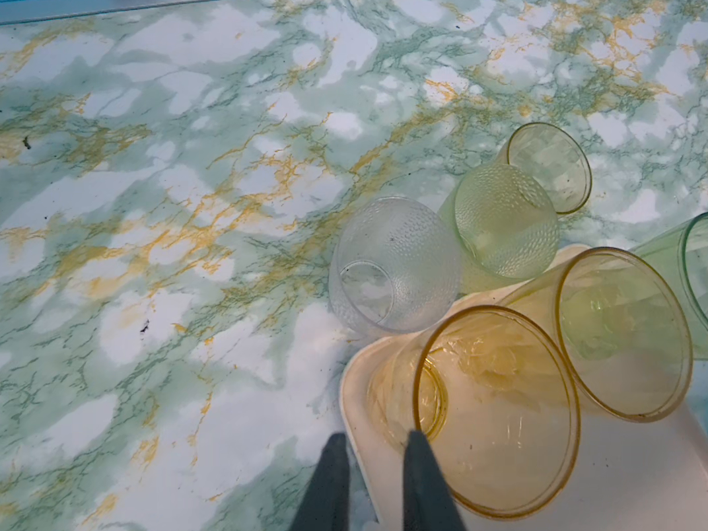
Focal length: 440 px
### I want to know how far pixel 542,307 is from the camera. Answer in cm. A rough figure will do.
24 centimeters

### I want to know how far pixel 204,147 is from the camera. Answer in cm. A rough figure will do.
35 centimeters

### I want to know how far pixel 619,261 is from the camera. Answer in cm. A rough figure will do.
25 centimeters

### I want to know how far pixel 292,218 is from the camera. Answer in cm. A rough figure will do.
36 centimeters

### I want to know how far pixel 391,61 is from the camera. Answer in cm. A rough figure will do.
42 centimeters

### I want to know how far pixel 238,364 is from the camera. Answer in cm. A rough figure will do.
32 centimeters

### Depth reading at pixel 347,393, in cm? A rough figure will do.
33 centimeters

